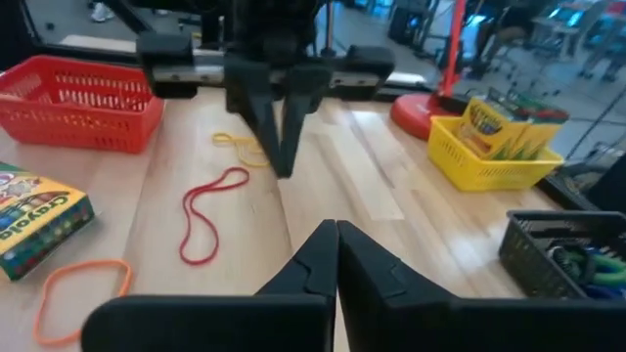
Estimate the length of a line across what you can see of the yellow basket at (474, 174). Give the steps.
Actual size ≈ 15.6 cm
Edge pixels: (428, 143), (538, 181)
Size in the image = √((538 − 428)² + (181 − 143)²) = 116 px
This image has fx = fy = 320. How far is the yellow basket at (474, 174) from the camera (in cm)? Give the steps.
Depth = focal length × actual size / size in the image = 320 × 15.6 / 116 = 43.0 cm
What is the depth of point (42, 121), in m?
0.31
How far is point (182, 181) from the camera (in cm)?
33.2
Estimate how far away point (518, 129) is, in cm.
38.4
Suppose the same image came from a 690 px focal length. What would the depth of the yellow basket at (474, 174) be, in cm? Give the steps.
Depth = focal length × actual size / size in the image = 690 × 15.6 / 116 = 92.8 cm
